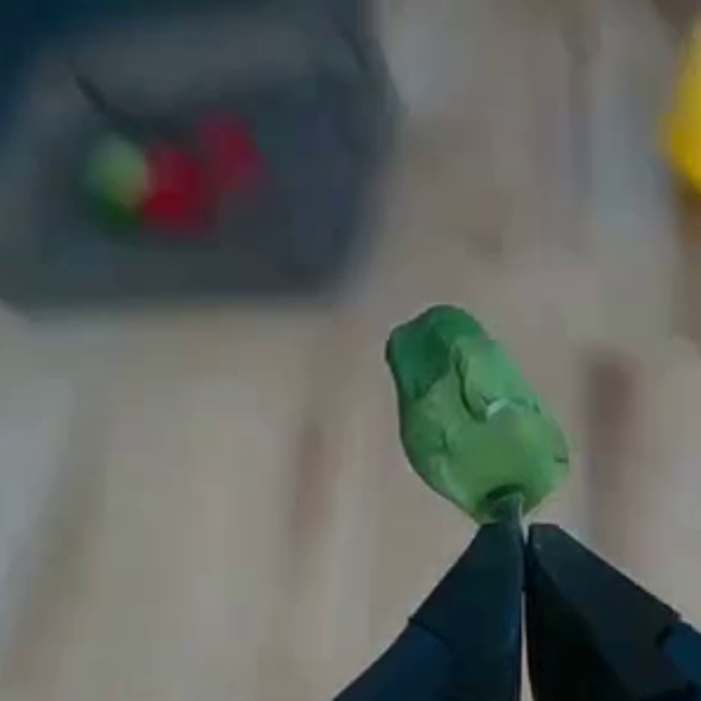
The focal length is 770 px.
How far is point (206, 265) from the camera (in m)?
0.326
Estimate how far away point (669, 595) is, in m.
0.228
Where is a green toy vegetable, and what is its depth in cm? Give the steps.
Location: (480, 433)
Edge pixels: (409, 458), (519, 378)
Size in the image = √((519 − 409)² + (458 − 378)²) = 136 px
True size ≈ 2.2 cm
Distance = focal length × true size / size in the image = 770 × 2.2 / 136 = 12.5 cm
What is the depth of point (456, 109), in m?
0.330
